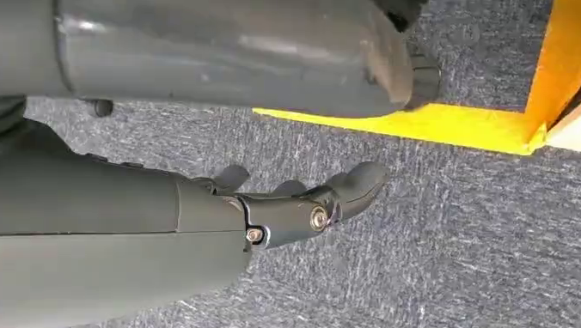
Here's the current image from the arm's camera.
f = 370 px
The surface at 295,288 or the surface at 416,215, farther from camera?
surface at 295,288

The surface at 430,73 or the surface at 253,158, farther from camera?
surface at 253,158

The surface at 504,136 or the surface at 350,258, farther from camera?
surface at 350,258

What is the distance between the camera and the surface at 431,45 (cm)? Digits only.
60.0

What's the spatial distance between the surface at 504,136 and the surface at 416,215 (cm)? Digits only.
17.6

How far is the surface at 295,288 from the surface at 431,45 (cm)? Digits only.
48.5

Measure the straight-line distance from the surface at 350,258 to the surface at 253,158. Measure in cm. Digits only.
26.7

